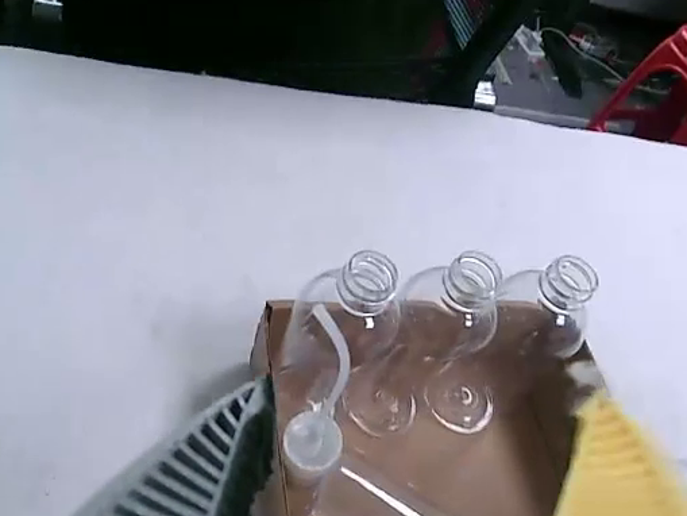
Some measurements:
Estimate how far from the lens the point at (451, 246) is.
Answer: 0.388 m.
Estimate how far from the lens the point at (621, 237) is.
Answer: 0.440 m.
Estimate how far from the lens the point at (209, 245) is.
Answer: 0.338 m.
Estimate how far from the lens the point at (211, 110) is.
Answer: 0.405 m.
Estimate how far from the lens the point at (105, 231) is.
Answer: 0.325 m.
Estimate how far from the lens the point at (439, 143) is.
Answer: 0.448 m.
